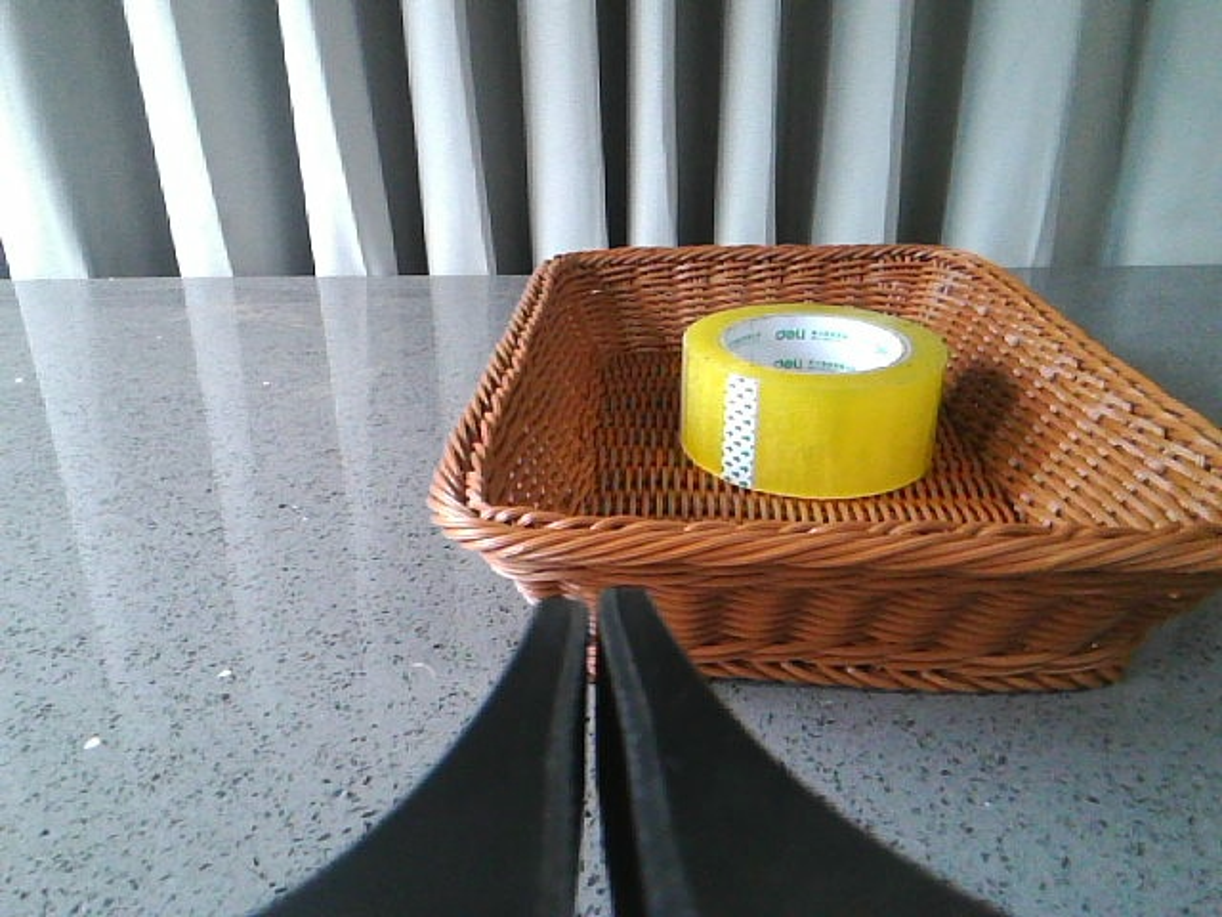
What's the minimum gripper opening that fits around the tape seen at (808, 400)?
0.106 m
How far is the tape seen at (808, 400) from where the picture was taken?
0.365 m
How far would I have to move to get from the tape seen at (808, 400) to the brown basket seen at (1058, 530) in a straight line?
0.130 m
How far is the brown basket seen at (1058, 530) from where the picture was taken?
0.247 m
